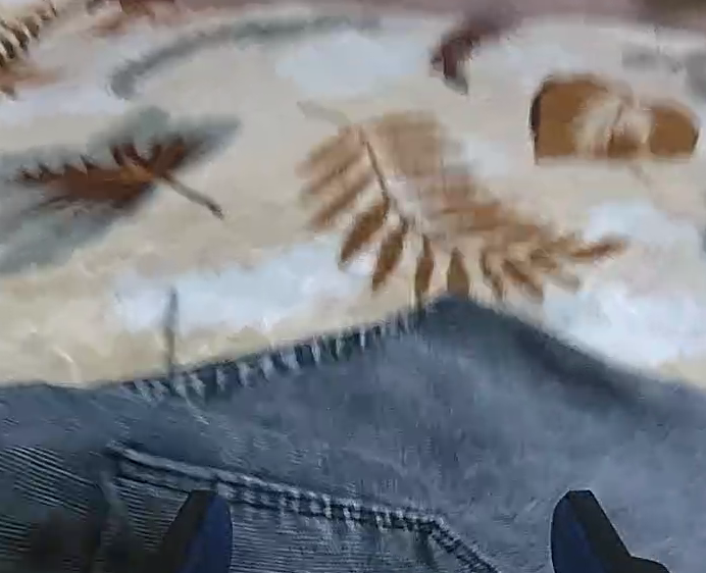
Operator: Tell me the distance between the camera and the surface at (351,357).
Robot: 22 cm
Operator: Depth check: which is nearer the camera, the surface at (205,305) or the surface at (56,525)?
Robot: The surface at (56,525)
Operator: How far does the surface at (35,474) sit from the leaf-patterned blanket @ (287,192)?
Robot: 19 cm
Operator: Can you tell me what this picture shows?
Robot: A piece of dark blue-grey denim with visible stitching lies on a cream fabric printed with brown leaves, with two dark gripper tips at the bottom edge.
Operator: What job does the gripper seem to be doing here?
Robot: Possibly handling or folding clothing
Operator: Checking: how far is the leaf-patterned blanket @ (287,192) from my camera right now?
Robot: 30 cm
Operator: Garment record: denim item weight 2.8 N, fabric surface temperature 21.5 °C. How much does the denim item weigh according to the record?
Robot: The denim item weighs 2.8 N.
